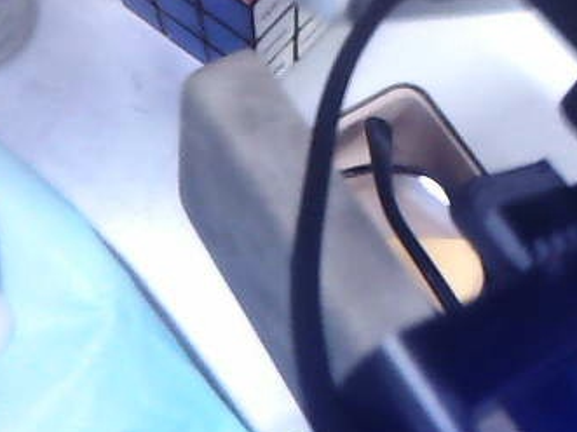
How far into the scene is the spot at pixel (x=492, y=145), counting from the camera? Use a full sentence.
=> The spot at pixel (x=492, y=145) lies at roughly 243 mm from the camera.
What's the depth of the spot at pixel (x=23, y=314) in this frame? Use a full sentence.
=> Along the camera's viewing axis, the spot at pixel (x=23, y=314) is 194 mm out.
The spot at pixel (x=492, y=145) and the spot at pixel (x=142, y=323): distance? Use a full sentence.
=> Measured in 3D, the distance from the spot at pixel (x=492, y=145) to the spot at pixel (x=142, y=323) is 118 mm.
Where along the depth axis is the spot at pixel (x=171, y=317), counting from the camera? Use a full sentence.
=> Judging by eye, the spot at pixel (x=171, y=317) is 231 mm from the camera.
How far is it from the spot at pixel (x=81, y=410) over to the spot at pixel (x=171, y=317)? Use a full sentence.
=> Between the spot at pixel (x=81, y=410) and the spot at pixel (x=171, y=317), the distance is 47 mm.
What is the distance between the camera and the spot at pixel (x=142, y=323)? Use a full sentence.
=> Along the camera's viewing axis, the spot at pixel (x=142, y=323) is 195 mm out.
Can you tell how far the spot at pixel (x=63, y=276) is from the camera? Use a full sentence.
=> Measured from the camera, the spot at pixel (x=63, y=276) is 198 mm away.
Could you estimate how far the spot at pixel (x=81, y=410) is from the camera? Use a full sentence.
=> The distance from the camera to the spot at pixel (x=81, y=410) is 188 mm.
